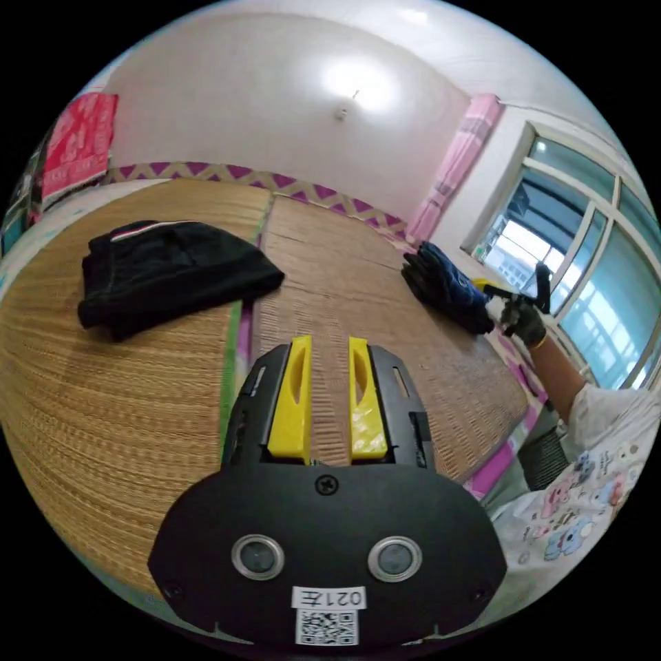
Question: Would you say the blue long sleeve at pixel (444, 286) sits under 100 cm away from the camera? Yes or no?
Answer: Yes.

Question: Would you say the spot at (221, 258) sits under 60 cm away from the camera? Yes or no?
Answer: Yes.

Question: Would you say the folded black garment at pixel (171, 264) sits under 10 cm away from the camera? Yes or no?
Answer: No.

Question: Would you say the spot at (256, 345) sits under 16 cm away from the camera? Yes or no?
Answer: No.

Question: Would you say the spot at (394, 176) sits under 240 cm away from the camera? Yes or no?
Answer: Yes.

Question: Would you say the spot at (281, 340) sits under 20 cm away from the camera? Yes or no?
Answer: No.

